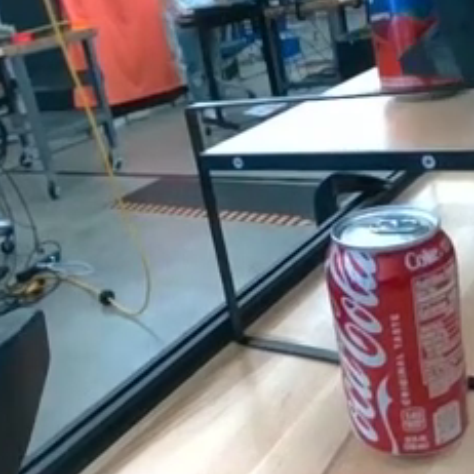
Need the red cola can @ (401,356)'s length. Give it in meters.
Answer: approx. 0.129 m
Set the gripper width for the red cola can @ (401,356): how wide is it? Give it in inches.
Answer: approx. 2.4 in
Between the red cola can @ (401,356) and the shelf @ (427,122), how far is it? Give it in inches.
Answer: approx. 5.9 in
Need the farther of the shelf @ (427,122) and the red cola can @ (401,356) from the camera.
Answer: the shelf
